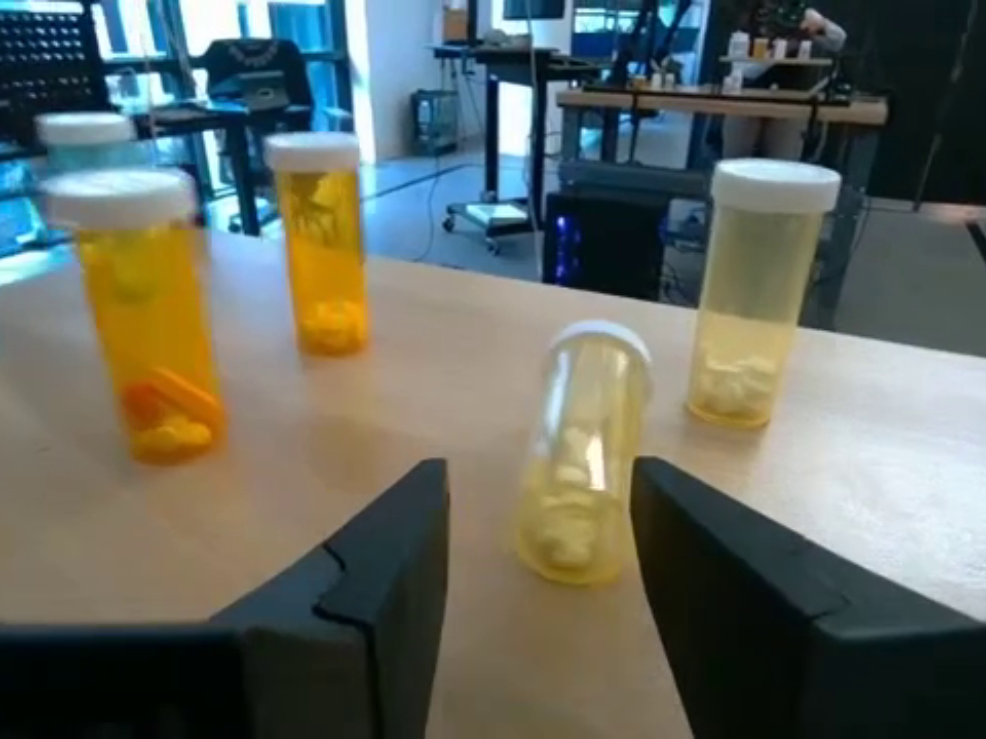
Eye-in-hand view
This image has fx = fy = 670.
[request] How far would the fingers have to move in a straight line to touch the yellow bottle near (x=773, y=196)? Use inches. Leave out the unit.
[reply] 3.2
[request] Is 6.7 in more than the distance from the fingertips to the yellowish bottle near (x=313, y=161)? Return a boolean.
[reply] True
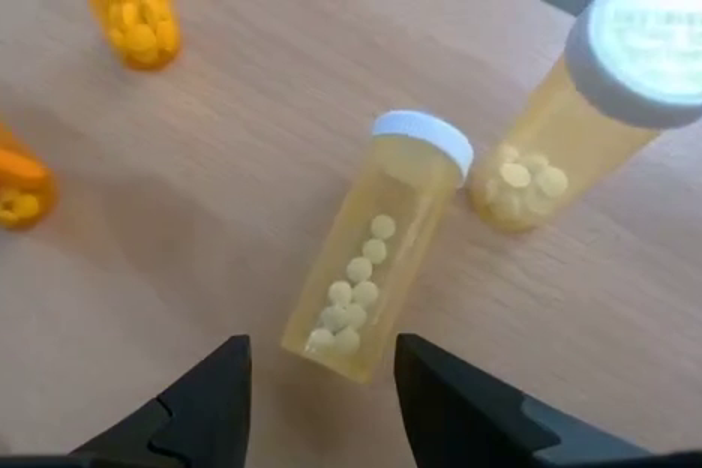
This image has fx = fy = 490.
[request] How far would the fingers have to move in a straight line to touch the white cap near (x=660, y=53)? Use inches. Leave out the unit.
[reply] 3.1
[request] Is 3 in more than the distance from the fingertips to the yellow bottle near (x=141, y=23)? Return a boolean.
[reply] False
